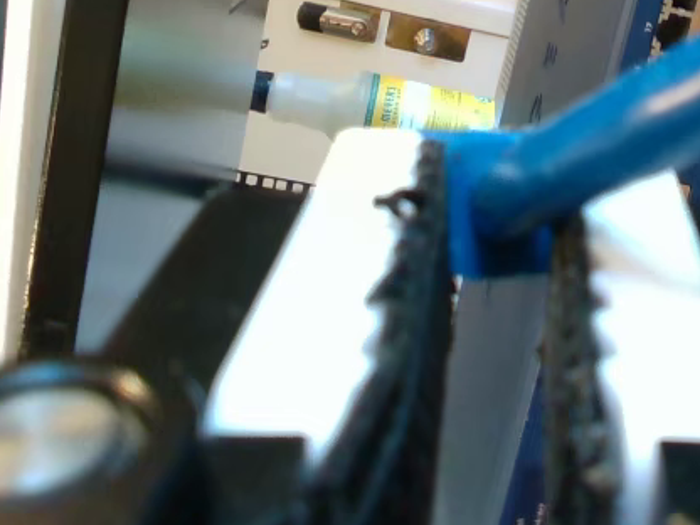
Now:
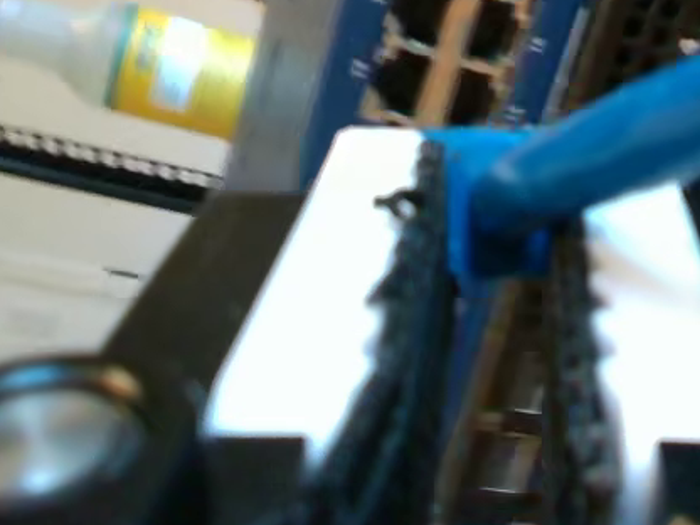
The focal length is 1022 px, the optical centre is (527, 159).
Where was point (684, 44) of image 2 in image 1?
out of view
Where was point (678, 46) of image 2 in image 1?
out of view
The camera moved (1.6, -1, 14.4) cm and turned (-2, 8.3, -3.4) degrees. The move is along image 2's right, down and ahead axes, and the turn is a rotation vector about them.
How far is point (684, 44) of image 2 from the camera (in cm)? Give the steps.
In image 1: out of view, so can't triangulate
Depth ≈ 19.6 cm
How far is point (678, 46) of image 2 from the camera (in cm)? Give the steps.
In image 1: out of view, so can't triangulate
Depth ≈ 19.6 cm
